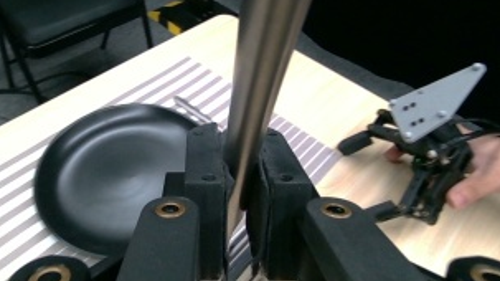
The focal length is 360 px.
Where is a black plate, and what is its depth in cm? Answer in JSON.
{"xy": [109, 157], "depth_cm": 43.6}
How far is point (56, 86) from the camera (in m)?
1.432
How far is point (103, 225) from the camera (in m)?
0.378
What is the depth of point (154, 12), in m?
1.816
